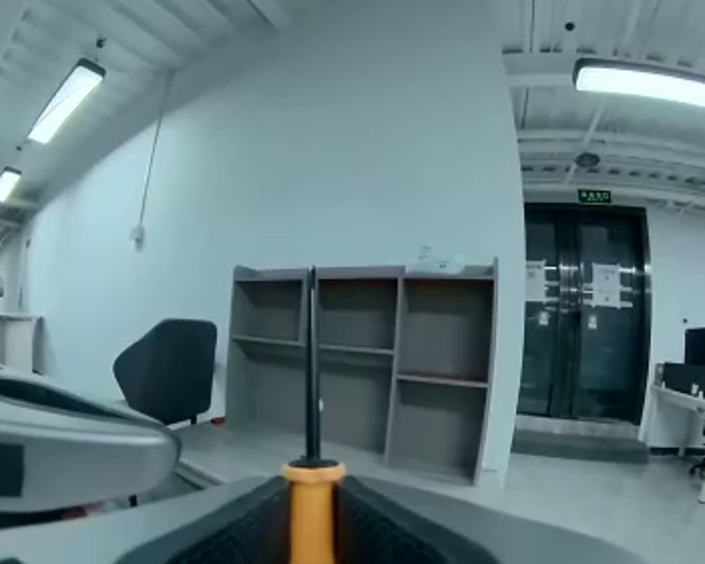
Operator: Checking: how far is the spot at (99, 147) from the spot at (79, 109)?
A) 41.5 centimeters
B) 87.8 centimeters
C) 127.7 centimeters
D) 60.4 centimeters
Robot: A)
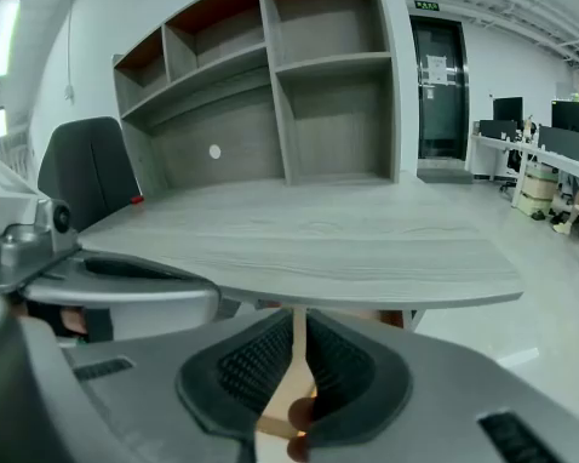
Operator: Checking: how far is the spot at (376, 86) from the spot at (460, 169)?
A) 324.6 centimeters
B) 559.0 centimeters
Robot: A)
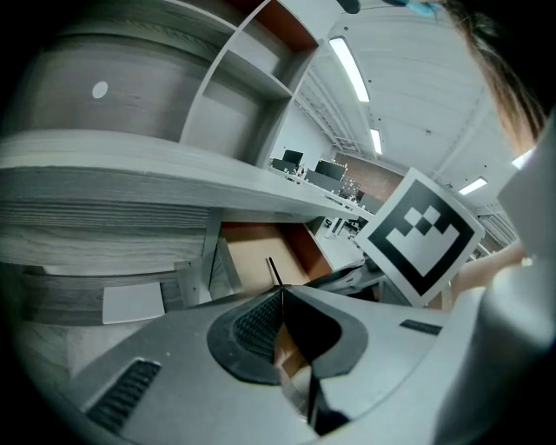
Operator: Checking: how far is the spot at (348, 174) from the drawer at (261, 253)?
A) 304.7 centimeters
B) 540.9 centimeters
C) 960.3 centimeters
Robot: B)
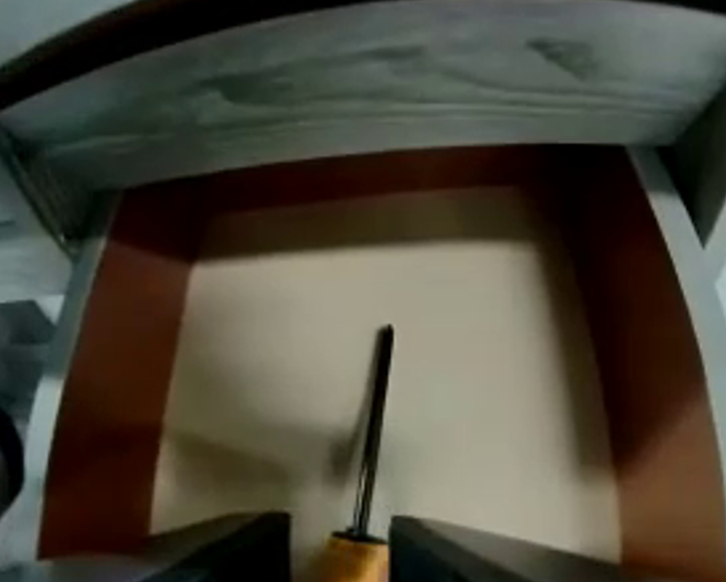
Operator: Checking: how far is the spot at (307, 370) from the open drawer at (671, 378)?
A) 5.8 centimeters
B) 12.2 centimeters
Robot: B)
